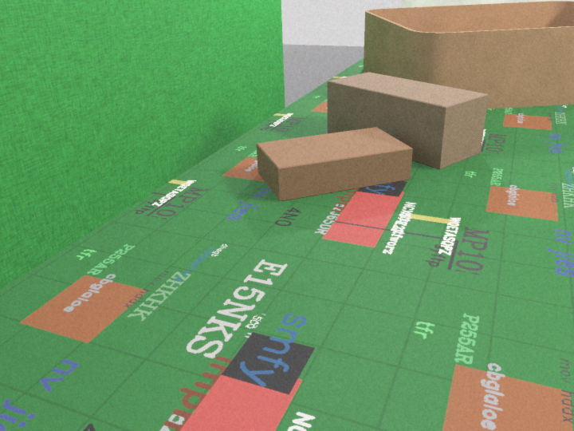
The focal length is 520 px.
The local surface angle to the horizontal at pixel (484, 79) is 90°.
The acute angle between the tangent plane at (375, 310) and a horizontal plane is 0°.
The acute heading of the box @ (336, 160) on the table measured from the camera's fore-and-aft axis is 73°.
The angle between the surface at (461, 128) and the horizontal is 90°.
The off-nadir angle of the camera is 64°.
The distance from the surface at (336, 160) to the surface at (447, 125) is 11.1 centimetres.
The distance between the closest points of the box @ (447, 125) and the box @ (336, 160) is 1.4 centimetres.
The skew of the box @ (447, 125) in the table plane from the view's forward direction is 37°.
